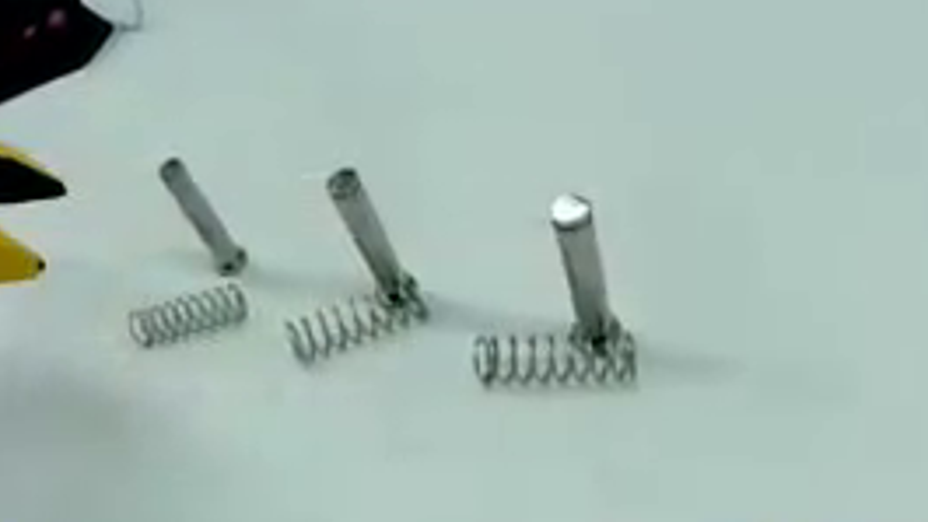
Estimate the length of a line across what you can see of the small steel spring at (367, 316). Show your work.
Real size ~ 5.2 cm
Edges: (293, 344), (421, 297)
Size in pixels = sqrt((421 - 293)**2 + (344 - 297)**2) = 136 px
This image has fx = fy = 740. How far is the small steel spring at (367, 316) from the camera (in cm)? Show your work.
Distance from the camera = focal length * real size / size in pixels = 740 * 5.2 / 136 = 28.3 cm
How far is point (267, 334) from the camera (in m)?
0.286
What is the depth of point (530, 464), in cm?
20.7
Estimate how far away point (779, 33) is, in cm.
31.4
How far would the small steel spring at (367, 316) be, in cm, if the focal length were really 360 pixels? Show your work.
Distance from the camera = focal length * real size / size in pixels = 360 * 5.2 / 136 = 13.8 cm
